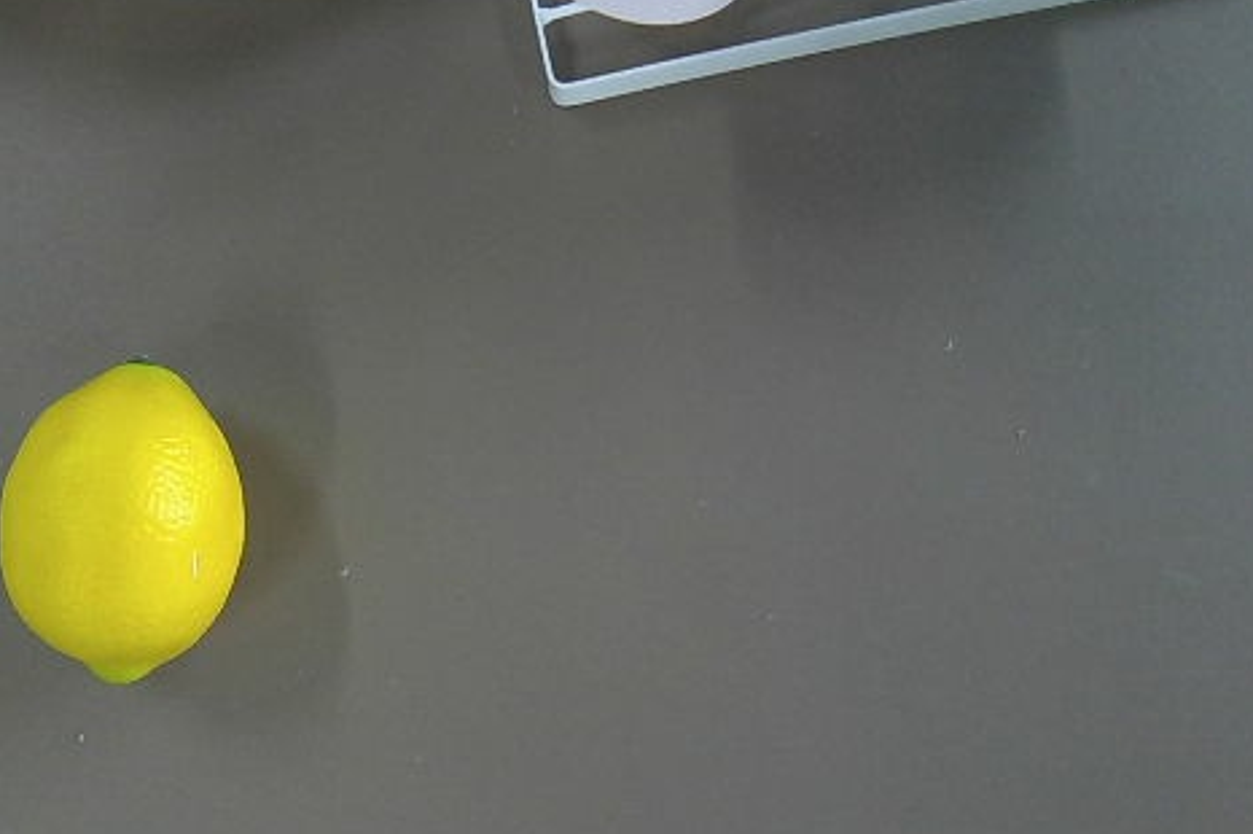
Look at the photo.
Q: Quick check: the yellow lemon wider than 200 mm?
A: nope
